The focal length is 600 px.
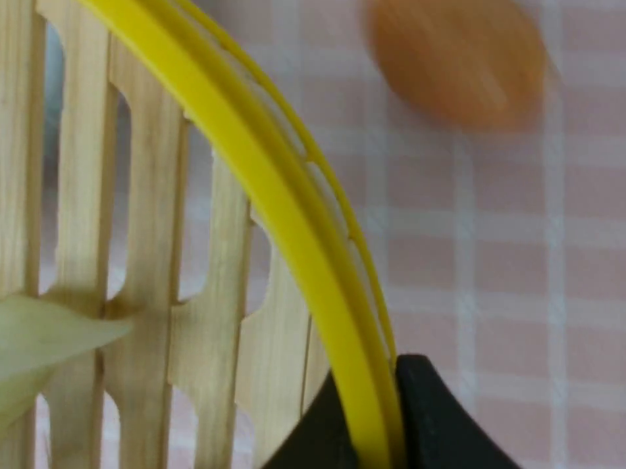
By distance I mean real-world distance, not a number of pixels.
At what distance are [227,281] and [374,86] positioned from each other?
0.228m

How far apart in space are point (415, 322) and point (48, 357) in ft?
0.750

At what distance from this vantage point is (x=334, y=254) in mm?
79

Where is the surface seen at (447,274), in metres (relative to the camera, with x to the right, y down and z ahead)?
(0.073, 0.022, 0.320)

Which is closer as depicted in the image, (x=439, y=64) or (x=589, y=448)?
(x=439, y=64)

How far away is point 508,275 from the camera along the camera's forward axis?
1.036 ft

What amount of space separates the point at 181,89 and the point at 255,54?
0.276 metres

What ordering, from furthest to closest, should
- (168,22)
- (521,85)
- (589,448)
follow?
(589,448) > (521,85) > (168,22)

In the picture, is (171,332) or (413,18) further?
(413,18)

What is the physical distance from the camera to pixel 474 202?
320 millimetres

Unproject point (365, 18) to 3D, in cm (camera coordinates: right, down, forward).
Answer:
(2.9, -11.9, 33.0)

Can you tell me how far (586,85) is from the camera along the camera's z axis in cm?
31.4

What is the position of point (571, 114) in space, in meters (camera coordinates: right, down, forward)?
(0.139, -0.065, 0.314)

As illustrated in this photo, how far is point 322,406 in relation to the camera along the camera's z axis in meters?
0.093

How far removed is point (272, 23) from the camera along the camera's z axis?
33.7 centimetres

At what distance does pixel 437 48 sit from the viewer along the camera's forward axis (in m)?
0.272

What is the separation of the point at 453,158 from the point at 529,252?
65mm

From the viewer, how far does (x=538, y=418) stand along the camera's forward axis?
1.017ft

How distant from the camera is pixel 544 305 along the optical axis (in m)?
0.312

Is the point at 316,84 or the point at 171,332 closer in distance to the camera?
the point at 171,332

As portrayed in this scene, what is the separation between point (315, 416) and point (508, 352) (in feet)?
0.818

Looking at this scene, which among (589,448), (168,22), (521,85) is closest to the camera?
(168,22)

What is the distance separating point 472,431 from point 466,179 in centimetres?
25.1
